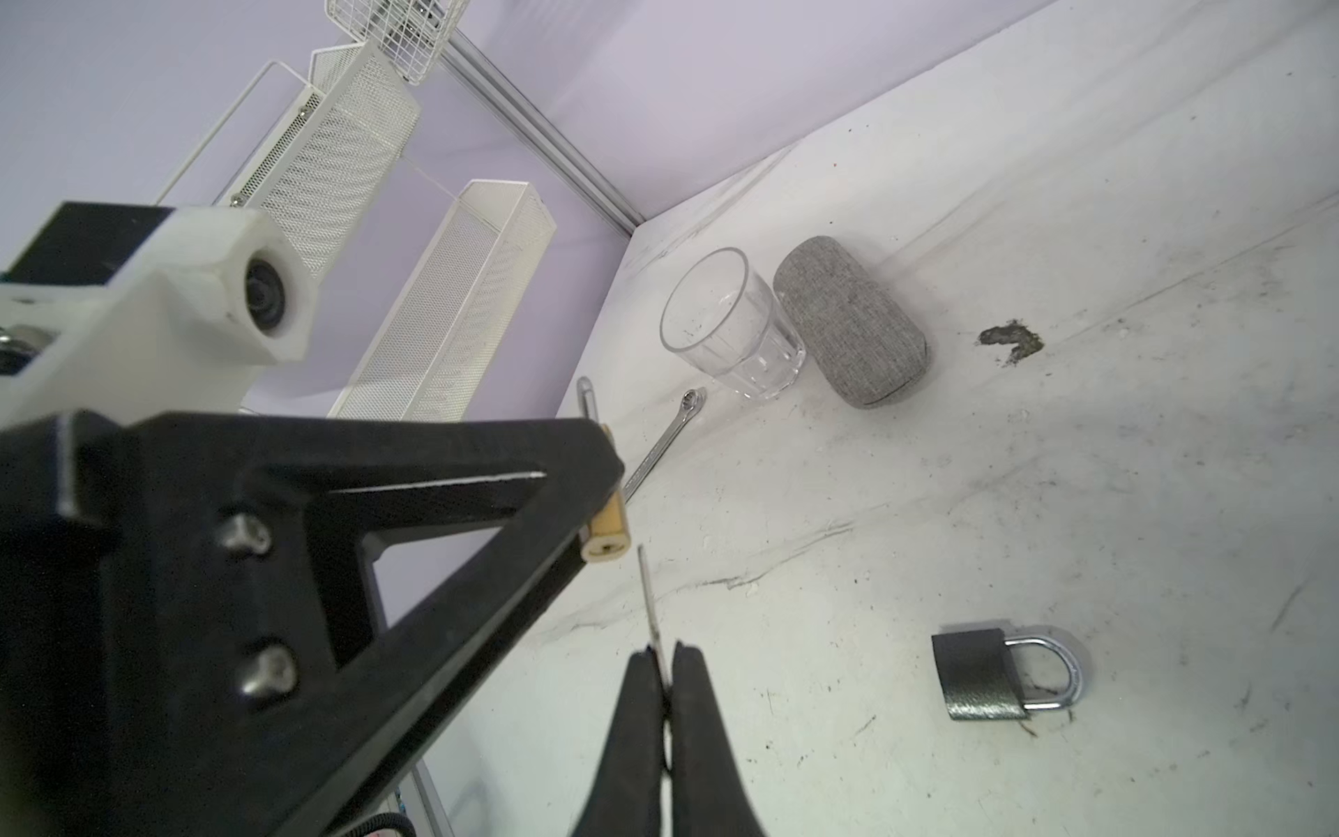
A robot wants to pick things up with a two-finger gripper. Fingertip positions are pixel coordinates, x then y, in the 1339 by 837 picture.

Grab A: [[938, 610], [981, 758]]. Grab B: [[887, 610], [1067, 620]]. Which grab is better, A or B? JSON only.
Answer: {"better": "A", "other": "slips"}

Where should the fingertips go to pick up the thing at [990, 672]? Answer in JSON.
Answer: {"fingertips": [[985, 603], [1038, 759]]}

